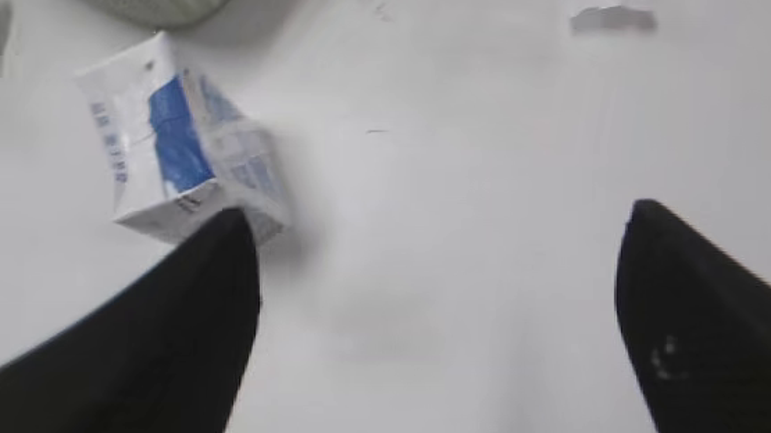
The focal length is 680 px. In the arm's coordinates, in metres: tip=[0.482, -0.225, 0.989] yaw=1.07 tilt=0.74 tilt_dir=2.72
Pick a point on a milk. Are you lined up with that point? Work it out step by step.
Milk: pixel (178, 151)
Where the gripper would land if lowered straight down: (466, 308)
Gap right in the image ≈ -0.094 m
Gap up in the image ≈ 0.049 m
Image right, in the arm's axes = (cos(yaw), sin(yaw)) = (cos(1.07), sin(1.07)) = (0.480, 0.877)
Image up, in the arm's axes = (-sin(yaw), cos(yaw)) = (-0.877, 0.480)
Move = gap right × image right + gap up × image up = -0.094 × (0.480, 0.877) + 0.049 × (-0.877, 0.480) = (-0.088, -0.059) m
Target = tip + move = (0.482, -0.225) + (-0.088, -0.059) = (0.394, -0.284) m
Distance to move = √((-0.088)² + (-0.059)²) = 0.106 m
Lined up (within 0.02 m)? 0.106 ≥ 0.02, so no
